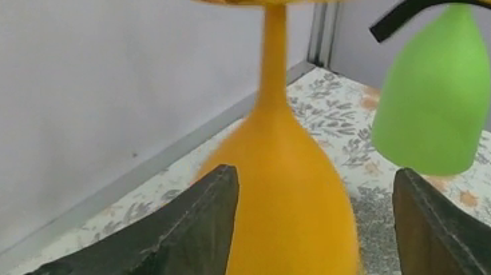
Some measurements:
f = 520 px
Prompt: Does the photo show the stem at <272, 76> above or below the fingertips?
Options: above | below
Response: above

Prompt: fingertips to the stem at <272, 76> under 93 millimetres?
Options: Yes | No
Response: Yes

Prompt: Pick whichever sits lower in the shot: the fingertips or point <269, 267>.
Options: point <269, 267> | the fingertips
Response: point <269, 267>

